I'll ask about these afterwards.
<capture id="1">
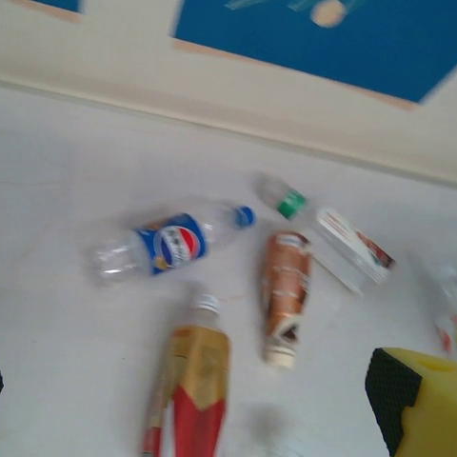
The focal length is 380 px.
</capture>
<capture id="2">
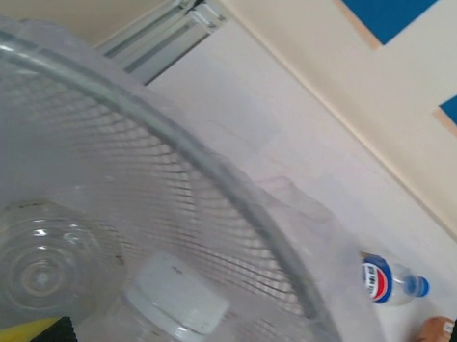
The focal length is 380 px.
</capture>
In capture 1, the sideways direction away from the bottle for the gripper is right.
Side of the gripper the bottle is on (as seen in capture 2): right
